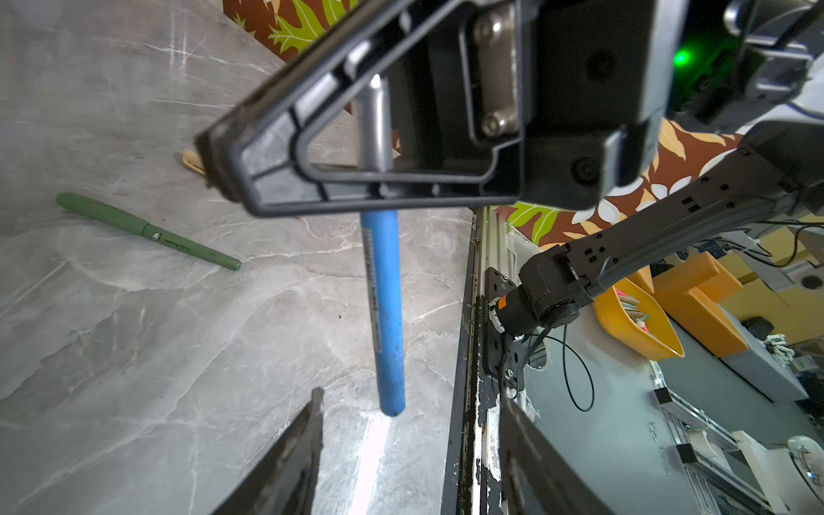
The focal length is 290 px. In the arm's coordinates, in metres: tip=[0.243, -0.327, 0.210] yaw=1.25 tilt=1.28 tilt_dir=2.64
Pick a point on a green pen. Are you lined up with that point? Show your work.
Green pen: at (147, 231)
Going straight down, the gripper lands at: (275, 490)
Gap right in the picture ≈ -0.164 m
Gap up in the picture ≈ 0.161 m
Picture right, in the arm's axes = (cos(yaw), sin(yaw)) = (cos(1.25), sin(1.25)) = (0.315, 0.949)
Picture up, in the arm's axes = (-sin(yaw), cos(yaw)) = (-0.949, 0.315)
Move = gap right * picture right + gap up * picture up = -0.164 * (0.315, 0.949) + 0.161 * (-0.949, 0.315) = (-0.204, -0.105) m
New position = tip + move = (0.243, -0.327) + (-0.204, -0.105) = (0.039, -0.432) m
Length of the move = sqrt((-0.204)^2 + (-0.105)^2) = 0.229 m
Lined up (within 0.02 m)? 0.229 >= 0.02, so no
